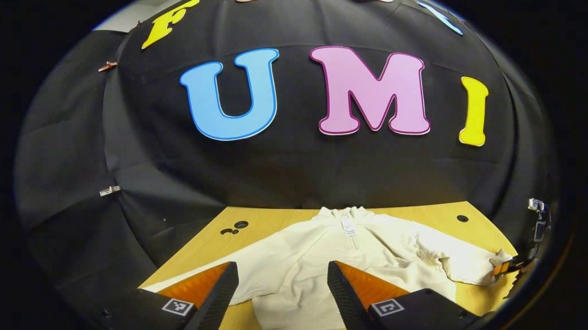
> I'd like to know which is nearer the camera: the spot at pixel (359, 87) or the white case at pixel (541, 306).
No white case in view
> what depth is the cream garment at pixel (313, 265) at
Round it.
37 cm
